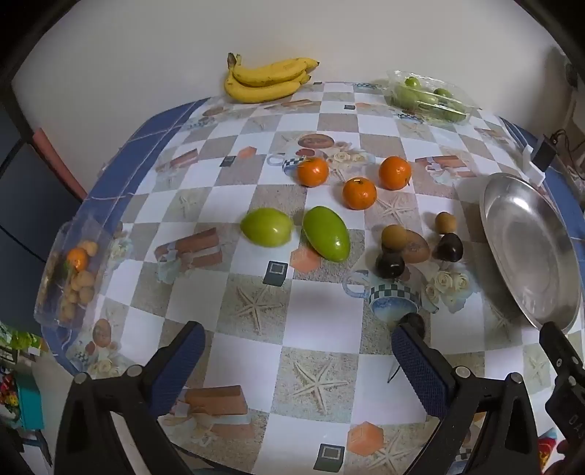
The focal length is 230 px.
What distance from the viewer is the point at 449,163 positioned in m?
0.26

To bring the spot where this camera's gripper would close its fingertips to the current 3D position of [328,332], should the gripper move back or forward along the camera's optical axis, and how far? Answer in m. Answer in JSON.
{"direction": "forward", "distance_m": 0.053}

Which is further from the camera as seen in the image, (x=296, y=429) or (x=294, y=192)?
(x=294, y=192)

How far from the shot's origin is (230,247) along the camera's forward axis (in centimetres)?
23.5

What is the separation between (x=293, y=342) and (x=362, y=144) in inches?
10.95

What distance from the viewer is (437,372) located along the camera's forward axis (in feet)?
0.20

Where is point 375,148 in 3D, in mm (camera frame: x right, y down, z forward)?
(113, -155, 281)

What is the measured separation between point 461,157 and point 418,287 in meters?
0.25

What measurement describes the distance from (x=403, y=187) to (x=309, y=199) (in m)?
0.12

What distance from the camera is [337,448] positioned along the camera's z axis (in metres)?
0.13

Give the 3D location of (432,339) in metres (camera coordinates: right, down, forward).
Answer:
(0.122, 0.073, 0.165)

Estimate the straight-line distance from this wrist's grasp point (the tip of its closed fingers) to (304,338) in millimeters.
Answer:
64

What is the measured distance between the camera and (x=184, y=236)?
9.93 inches

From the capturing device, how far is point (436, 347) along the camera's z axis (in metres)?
0.16

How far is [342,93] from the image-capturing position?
0.38 m

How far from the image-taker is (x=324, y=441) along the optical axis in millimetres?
136

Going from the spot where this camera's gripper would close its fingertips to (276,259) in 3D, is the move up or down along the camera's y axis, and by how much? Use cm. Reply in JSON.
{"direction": "up", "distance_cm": 3.3}

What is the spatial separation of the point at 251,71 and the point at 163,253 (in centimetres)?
41.5

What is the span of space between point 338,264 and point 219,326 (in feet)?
0.42

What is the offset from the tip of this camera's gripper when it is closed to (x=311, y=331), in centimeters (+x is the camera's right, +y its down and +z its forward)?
(1.3, 2.9, 5.5)

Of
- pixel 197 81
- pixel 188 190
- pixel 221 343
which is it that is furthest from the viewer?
pixel 197 81

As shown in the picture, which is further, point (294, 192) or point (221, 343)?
point (294, 192)

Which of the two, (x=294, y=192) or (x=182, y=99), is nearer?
(x=294, y=192)

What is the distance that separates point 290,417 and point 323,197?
0.23 meters

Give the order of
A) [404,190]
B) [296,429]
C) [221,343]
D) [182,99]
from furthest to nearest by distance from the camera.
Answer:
[182,99] > [404,190] > [221,343] > [296,429]

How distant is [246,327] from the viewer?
19.4 centimetres

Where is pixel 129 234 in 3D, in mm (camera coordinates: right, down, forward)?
(-254, -34, 273)
